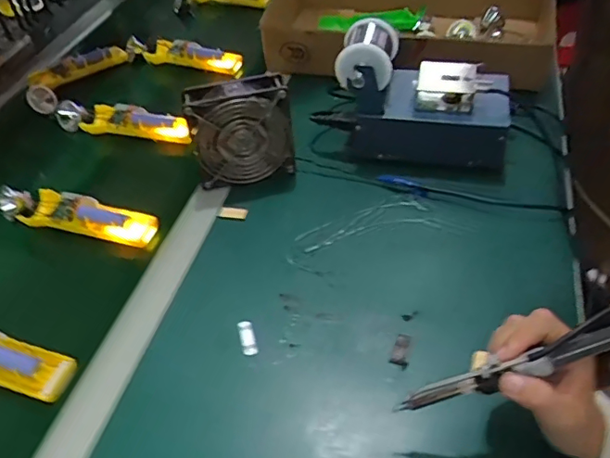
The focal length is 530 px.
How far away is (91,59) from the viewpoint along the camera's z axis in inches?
35.25

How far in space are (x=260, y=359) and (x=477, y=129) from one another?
345 millimetres

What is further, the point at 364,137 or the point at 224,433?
the point at 364,137

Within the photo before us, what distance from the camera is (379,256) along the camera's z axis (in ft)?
1.86

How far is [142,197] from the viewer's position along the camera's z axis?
37.62 inches

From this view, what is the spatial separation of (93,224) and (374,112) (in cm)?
35.2

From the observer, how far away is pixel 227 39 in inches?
40.15

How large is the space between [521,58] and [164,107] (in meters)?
0.67

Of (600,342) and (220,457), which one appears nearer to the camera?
(600,342)

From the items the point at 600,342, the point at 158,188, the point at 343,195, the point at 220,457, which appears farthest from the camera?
the point at 158,188

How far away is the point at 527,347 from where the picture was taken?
0.37 m

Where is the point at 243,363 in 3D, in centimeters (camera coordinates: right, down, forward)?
(-5.7, 12.4, 48.7)

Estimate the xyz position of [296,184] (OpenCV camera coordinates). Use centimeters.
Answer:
(-1.1, -5.4, 65.1)

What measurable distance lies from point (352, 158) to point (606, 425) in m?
0.39

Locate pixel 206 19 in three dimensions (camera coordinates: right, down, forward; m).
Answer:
(-0.187, -0.395, 1.005)

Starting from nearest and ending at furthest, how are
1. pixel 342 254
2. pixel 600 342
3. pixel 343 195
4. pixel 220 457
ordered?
pixel 600 342 < pixel 220 457 < pixel 342 254 < pixel 343 195

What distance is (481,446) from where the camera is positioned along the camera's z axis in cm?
43.3

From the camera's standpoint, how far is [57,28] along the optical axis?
3.303ft

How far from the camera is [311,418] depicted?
1.550 ft

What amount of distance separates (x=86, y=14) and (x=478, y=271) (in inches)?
35.55

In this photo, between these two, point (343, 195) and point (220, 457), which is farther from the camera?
point (343, 195)

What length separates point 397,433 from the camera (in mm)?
465

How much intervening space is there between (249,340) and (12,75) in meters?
0.70
